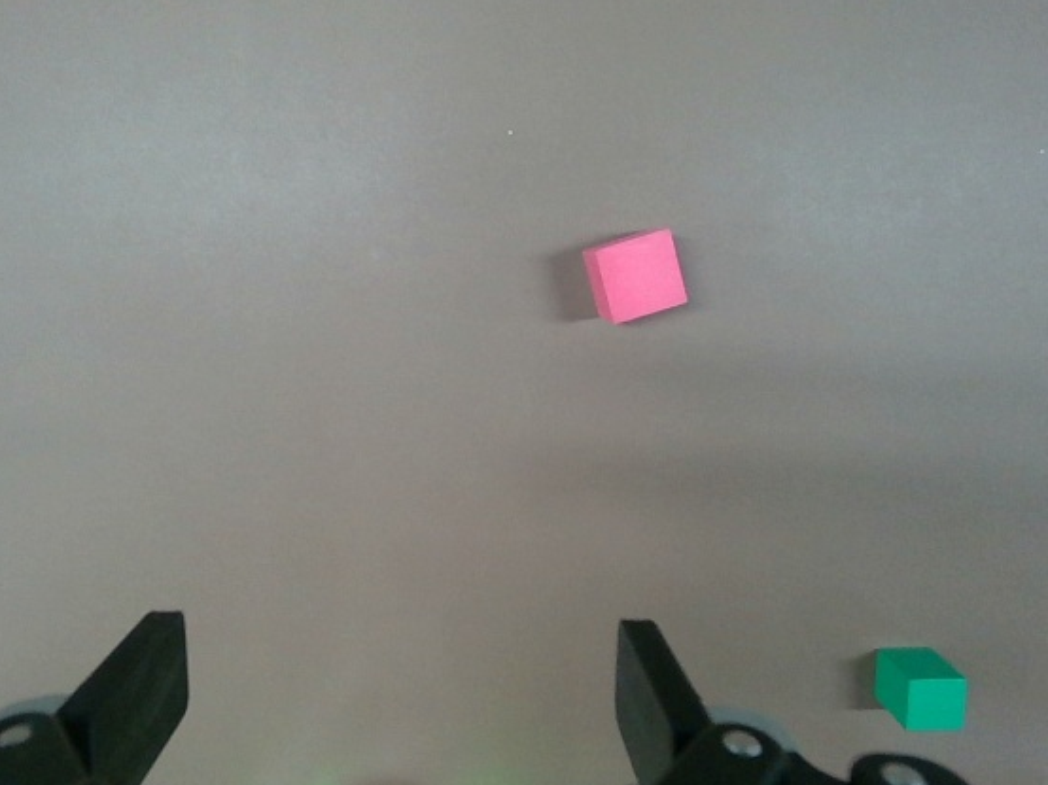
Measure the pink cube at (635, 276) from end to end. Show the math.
Actual size ~ 6.6 cm
Edges: (593, 288), (677, 265)
Size in the image = sqrt((677 - 593)**2 + (288 - 265)**2) = 87 px
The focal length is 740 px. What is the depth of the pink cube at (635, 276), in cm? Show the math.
Depth = focal length * actual size / size in the image = 740 * 6.6 / 87 = 56.1 cm
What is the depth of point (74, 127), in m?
0.612
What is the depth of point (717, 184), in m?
0.606
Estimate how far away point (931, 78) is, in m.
0.586
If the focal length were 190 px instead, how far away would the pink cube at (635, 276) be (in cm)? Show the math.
Depth = focal length * actual size / size in the image = 190 * 6.6 / 87 = 14.4 cm
